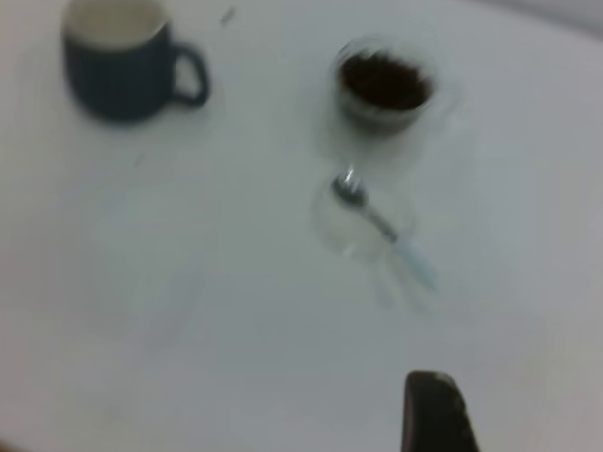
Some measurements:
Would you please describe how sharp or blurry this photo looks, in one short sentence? The photo is quite blurry overall.
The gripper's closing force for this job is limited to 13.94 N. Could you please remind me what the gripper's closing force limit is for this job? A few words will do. It is 13.94 N.
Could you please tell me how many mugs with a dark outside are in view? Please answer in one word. One
Can you tell how far the blue-handled spoon at pixel column 382, row 222 is from the camera? Reply in plain English. I'd say 587 millimetres.
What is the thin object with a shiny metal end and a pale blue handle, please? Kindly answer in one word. Spoon
